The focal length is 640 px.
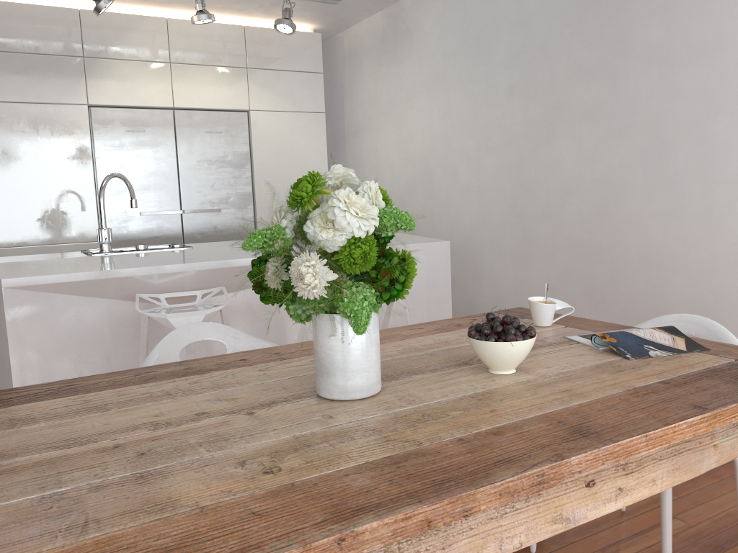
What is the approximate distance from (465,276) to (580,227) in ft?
3.34

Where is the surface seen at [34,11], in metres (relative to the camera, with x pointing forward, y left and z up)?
(4.07, 2.13, 1.69)

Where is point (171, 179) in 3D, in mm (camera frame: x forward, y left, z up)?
(4590, 1421, 696)

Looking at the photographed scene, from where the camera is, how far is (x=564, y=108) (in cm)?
333

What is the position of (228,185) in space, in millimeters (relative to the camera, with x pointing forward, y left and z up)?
(4803, 1053, 685)

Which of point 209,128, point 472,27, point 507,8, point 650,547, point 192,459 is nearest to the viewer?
point 192,459

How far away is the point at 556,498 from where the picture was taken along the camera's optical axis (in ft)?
3.19

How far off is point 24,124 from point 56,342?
2180 mm

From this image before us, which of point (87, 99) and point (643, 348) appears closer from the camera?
point (643, 348)

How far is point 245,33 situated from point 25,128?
1682mm

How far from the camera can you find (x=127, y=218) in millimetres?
4463

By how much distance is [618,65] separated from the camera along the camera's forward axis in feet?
9.91

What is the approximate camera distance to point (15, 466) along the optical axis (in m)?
0.96

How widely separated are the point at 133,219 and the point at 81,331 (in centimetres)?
201

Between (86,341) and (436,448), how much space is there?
83.1 inches

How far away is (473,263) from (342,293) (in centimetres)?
311

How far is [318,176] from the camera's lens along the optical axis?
1.13 meters

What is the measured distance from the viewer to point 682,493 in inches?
91.6

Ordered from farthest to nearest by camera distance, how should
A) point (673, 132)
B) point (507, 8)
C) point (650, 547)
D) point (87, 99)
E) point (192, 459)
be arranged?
point (87, 99) > point (507, 8) > point (673, 132) > point (650, 547) > point (192, 459)

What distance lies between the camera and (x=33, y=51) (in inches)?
161

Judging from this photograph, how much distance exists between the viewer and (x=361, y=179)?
5.25 meters

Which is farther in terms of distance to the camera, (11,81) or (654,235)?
(11,81)

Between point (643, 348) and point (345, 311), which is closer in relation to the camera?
point (345, 311)
